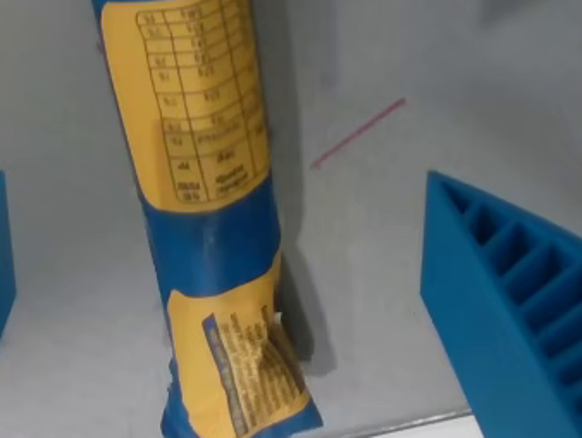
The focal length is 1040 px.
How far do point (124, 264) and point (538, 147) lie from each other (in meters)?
0.110

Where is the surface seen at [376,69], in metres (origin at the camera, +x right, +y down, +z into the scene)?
(0.021, -0.036, 0.255)

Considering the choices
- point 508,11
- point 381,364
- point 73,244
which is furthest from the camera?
point 381,364

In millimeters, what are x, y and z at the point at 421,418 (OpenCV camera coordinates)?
(37, 56, 302)

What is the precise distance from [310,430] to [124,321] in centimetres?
6.3

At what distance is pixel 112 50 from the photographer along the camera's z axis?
22.6cm

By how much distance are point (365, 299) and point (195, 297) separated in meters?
0.058

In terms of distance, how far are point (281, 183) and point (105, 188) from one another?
0.045 metres

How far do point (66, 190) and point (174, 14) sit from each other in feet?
0.231

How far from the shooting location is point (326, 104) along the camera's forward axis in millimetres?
258

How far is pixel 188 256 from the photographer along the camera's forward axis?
23.9 centimetres

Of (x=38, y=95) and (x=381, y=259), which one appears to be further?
(x=381, y=259)

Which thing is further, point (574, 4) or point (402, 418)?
point (402, 418)

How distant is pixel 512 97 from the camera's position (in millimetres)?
260

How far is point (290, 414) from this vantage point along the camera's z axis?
27.1 centimetres

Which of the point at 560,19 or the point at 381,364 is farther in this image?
the point at 381,364

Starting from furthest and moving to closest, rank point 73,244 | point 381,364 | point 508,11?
point 381,364 → point 73,244 → point 508,11

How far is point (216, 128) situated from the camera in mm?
224

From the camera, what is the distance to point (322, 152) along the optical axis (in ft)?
0.865

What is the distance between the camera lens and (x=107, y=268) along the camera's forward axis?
0.274 meters

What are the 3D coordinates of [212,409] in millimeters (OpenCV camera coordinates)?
(-19, 47, 259)

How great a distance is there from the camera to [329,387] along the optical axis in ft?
0.969

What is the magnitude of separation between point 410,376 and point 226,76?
11.6cm
